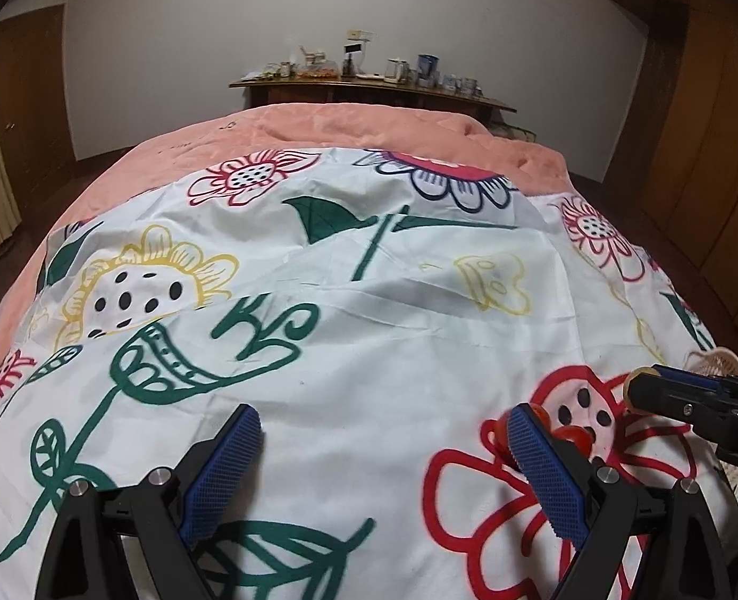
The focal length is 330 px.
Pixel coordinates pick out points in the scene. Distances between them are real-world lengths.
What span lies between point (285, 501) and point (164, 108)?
10.842 ft

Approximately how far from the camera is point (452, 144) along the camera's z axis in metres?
0.647

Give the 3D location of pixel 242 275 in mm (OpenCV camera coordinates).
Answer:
(-139, -28, 339)

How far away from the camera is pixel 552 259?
248 mm

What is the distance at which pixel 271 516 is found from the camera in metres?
0.091

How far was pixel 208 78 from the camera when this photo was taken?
2.051 meters

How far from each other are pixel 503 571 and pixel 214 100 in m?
3.125

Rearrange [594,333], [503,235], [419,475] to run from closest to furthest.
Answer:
1. [419,475]
2. [594,333]
3. [503,235]

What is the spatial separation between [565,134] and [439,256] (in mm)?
3191

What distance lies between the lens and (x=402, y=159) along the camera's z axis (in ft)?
1.291

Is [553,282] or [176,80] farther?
[176,80]

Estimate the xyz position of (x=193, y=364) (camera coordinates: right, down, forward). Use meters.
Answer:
(-0.085, 0.030, 0.140)

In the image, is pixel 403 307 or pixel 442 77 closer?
pixel 403 307

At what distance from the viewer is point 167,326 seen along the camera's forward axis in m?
0.154

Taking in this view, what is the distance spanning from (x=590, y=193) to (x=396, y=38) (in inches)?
92.67

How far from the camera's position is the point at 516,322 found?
0.669ft

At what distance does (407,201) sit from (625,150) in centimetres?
337.7

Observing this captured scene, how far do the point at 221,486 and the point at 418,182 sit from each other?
1.143ft

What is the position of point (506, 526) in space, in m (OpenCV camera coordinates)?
(0.060, 0.099, 0.109)

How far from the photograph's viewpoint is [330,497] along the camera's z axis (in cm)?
10.6

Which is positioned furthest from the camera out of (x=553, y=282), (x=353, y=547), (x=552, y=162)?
(x=552, y=162)

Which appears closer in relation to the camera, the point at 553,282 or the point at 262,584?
the point at 262,584

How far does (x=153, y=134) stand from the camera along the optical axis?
7.553 feet
